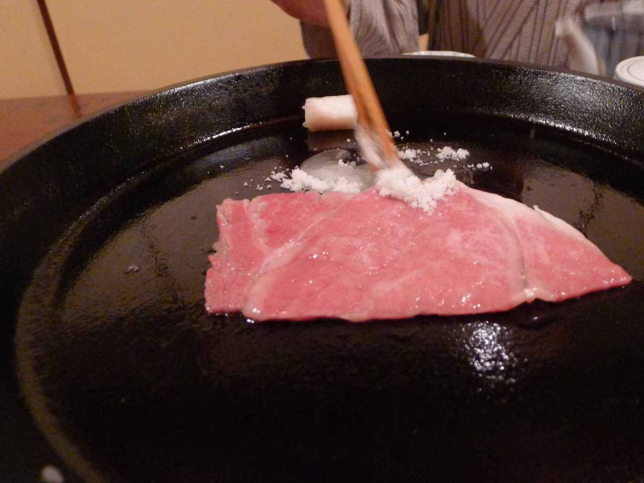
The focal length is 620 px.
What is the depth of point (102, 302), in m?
0.30
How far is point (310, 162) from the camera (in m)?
0.40
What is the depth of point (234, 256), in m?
0.31
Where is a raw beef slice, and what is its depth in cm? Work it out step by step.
Pixel: (397, 257)
Opposite edges: (211, 257), (619, 267)
Apparent size = sqrt((619 - 211)^2 + (267 - 257)^2) = 408 px
Physical size ≈ 20.3 cm
Depth = focal length * physical size / apparent size = 620 * 20.3 / 408 = 30.8 cm
